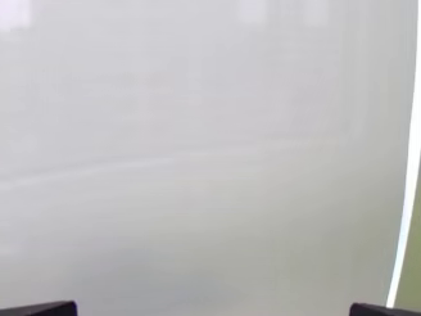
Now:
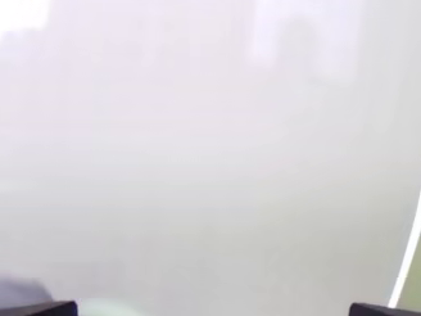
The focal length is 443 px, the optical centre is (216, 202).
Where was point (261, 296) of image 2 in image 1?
[254, 313]
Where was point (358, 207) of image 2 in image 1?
[340, 211]
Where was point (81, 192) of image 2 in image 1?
[56, 256]
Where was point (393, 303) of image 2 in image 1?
[391, 301]
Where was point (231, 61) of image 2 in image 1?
[176, 99]
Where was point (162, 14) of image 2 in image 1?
[94, 70]
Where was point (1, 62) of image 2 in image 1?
out of view
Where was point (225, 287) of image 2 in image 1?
[216, 313]
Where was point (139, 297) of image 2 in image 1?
out of view
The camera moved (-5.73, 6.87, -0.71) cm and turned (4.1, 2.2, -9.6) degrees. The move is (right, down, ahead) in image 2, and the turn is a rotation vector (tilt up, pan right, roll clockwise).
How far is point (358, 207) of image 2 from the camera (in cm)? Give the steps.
Match in image 1: (340, 211)
Lens distortion: too large to triangulate
Estimated depth ≈ 56.2 cm
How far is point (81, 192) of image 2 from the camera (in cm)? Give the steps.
Match in image 1: (56, 256)
Lens distortion: too large to triangulate
Estimated depth ≈ 43.9 cm
